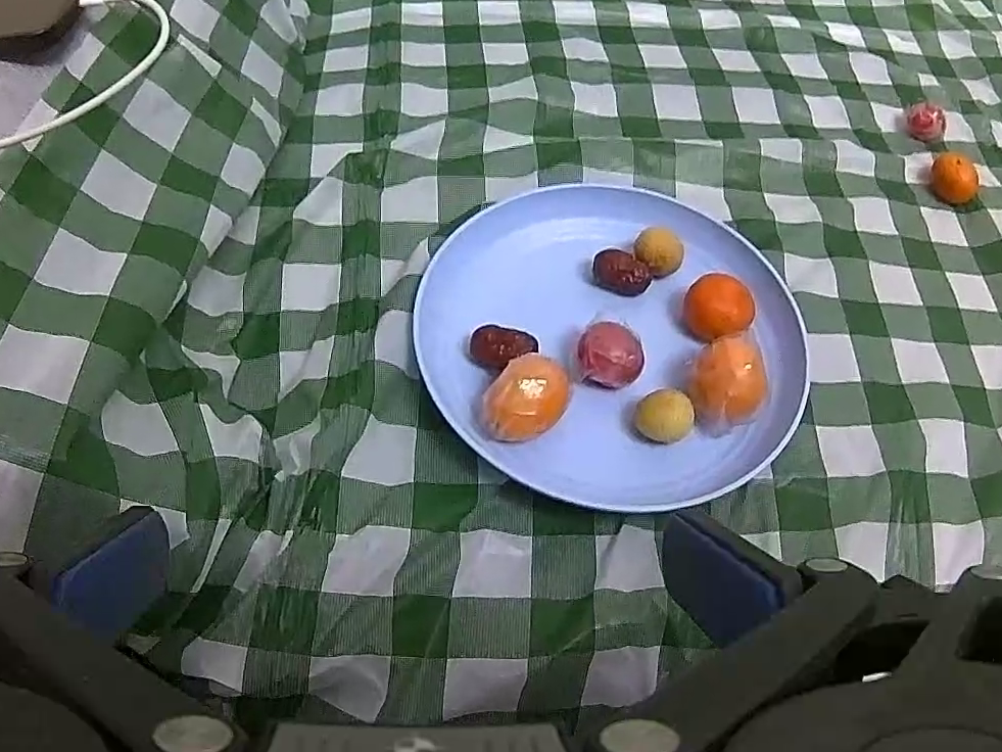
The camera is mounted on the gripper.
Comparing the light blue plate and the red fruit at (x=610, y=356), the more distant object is the light blue plate.
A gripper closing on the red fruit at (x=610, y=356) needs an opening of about 0.033 metres.
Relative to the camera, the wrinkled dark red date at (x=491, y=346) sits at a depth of 0.364 metres.
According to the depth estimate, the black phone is 0.315 metres from the camera.
